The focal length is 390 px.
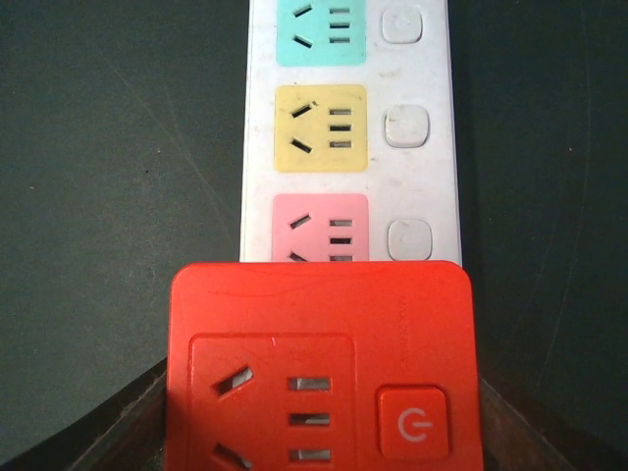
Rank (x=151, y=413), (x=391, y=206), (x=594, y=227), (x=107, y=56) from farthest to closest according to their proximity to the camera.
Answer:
1. (x=107, y=56)
2. (x=594, y=227)
3. (x=391, y=206)
4. (x=151, y=413)

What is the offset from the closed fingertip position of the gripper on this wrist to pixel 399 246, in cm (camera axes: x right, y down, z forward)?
(2.8, -3.0, 3.7)

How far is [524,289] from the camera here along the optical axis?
0.513ft

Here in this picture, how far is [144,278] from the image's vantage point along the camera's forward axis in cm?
16.6

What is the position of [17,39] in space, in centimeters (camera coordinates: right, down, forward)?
(-14.5, -9.7, 18.8)

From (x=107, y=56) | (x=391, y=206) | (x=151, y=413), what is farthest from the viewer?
(x=107, y=56)

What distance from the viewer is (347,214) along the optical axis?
0.135 meters

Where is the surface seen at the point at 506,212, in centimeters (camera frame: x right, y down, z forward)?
(8.3, -1.0, 16.2)

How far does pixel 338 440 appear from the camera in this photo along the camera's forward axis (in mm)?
70

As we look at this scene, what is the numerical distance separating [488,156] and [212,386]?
148 mm

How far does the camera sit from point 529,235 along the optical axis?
160 mm

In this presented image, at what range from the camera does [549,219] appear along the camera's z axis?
0.526 ft

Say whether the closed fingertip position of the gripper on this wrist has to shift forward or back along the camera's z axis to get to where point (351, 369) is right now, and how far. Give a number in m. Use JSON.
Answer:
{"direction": "back", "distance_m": 0.024}

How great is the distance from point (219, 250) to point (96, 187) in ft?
0.214

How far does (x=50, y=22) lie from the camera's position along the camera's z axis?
0.189m

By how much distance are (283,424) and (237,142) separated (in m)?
0.131

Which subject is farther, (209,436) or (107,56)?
(107,56)

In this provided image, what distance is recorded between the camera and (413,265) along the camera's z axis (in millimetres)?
74

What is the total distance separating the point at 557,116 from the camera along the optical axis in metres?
0.167

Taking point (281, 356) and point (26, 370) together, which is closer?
point (281, 356)

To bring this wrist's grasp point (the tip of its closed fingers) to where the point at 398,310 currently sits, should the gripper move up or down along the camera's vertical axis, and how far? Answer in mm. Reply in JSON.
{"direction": "up", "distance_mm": 19}

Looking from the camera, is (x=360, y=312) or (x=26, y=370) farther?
(x=26, y=370)

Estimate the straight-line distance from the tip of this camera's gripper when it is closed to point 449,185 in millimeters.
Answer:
80

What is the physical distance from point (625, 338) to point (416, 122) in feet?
0.395

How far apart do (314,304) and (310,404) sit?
1.8cm

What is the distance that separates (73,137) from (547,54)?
22.1 cm

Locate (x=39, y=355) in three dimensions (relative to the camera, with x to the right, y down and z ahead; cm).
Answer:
(-11.7, 5.1, 16.4)
